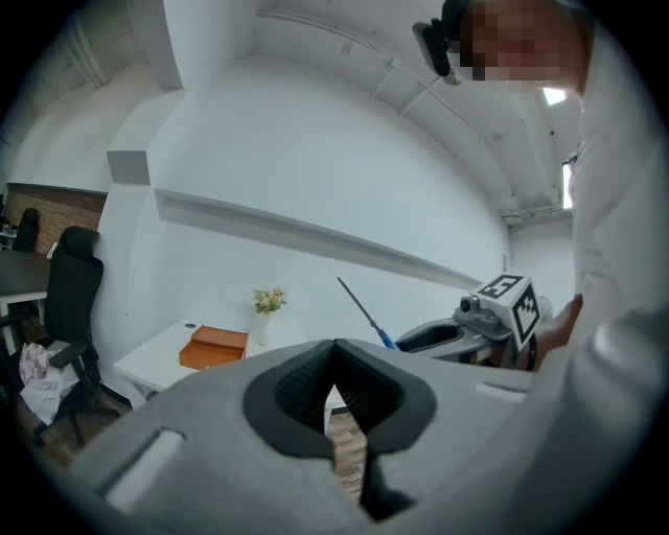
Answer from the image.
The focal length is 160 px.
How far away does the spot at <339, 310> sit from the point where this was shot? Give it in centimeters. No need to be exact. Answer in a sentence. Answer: The spot at <339, 310> appears at a camera distance of 114 cm.
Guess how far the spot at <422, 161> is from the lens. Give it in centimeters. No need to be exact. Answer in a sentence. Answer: From the lens, the spot at <422, 161> is about 135 cm away.
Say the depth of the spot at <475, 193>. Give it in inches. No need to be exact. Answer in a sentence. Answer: From the viewpoint of this photo, the spot at <475, 193> is 72 in away.
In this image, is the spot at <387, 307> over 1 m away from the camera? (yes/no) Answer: Yes.
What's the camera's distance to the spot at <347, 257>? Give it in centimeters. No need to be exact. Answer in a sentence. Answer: From where the picture was taken, the spot at <347, 257> is about 117 cm away.
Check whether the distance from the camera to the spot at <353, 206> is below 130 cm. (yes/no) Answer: Yes.
